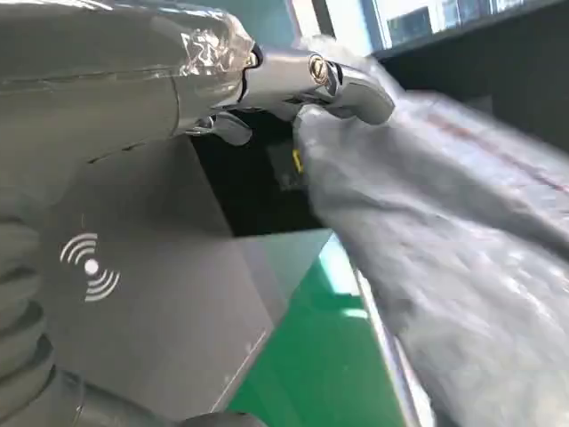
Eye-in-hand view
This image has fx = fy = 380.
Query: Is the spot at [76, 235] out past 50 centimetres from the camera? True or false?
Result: false
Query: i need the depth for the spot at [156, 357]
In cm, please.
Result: Somewhere near 35 centimetres.
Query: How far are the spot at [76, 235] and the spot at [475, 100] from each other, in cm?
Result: ~32 centimetres
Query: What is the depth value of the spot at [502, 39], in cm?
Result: Roughly 25 centimetres from the viewpoint.
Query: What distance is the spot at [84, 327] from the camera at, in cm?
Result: About 30 centimetres from the camera.
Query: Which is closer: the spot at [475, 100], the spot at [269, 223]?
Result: The spot at [475, 100] is nearer the lens.
